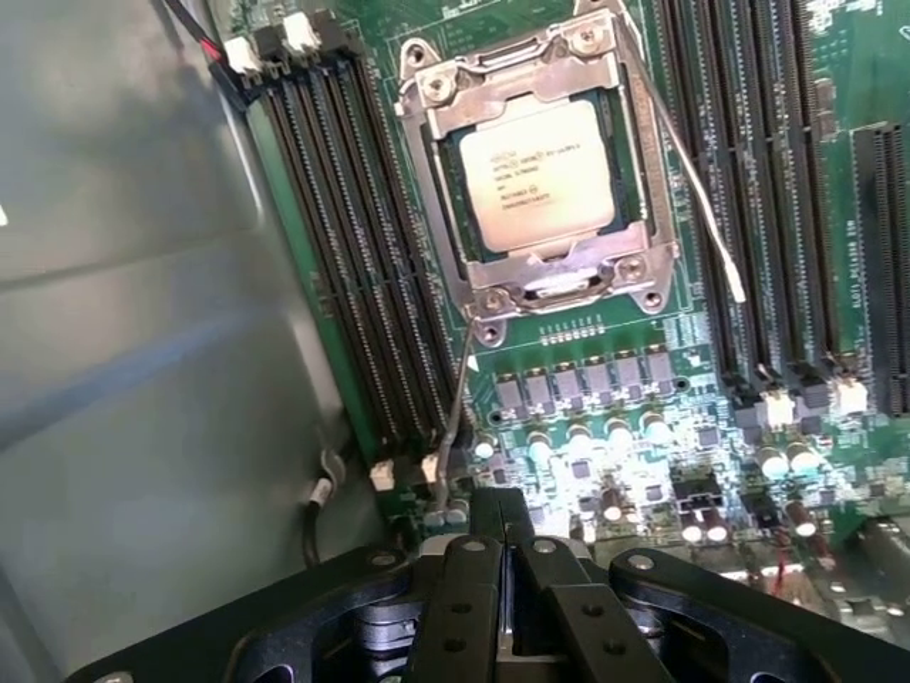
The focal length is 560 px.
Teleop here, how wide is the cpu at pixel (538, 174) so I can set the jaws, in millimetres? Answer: Best guess: 43 millimetres.
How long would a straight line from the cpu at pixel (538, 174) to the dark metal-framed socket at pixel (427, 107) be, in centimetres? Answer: It's about 4.1 centimetres.
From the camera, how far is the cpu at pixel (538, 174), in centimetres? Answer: 17.2 centimetres.
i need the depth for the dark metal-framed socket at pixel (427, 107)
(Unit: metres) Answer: Maybe 0.175 metres.
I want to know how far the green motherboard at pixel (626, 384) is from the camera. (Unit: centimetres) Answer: It's about 18.9 centimetres away.
